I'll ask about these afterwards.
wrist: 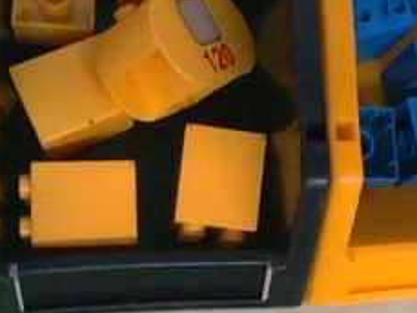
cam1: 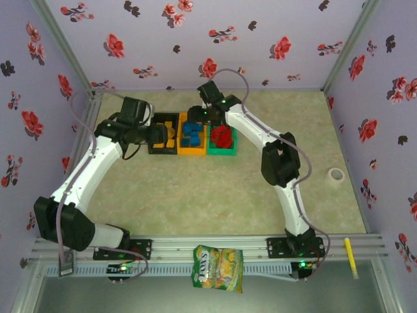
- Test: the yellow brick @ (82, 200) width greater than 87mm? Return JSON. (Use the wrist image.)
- {"answer": false}
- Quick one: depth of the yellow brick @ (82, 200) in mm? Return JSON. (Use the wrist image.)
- {"answer_mm": 265}
